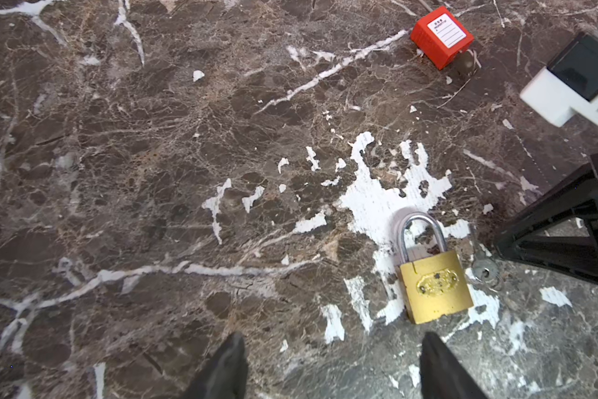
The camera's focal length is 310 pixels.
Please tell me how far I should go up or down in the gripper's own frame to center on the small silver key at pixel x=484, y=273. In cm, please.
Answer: It's 9.2 cm down.
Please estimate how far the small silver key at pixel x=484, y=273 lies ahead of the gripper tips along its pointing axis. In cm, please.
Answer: 12.6 cm forward.
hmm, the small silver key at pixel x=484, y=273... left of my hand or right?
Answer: From what I can see, right.
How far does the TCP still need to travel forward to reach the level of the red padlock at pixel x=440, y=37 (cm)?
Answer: 25.0 cm or so.
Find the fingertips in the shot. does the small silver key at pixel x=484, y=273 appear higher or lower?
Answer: The small silver key at pixel x=484, y=273 is higher in the shot.
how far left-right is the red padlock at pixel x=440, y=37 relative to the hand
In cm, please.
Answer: 10.7 cm to the right, approximately.
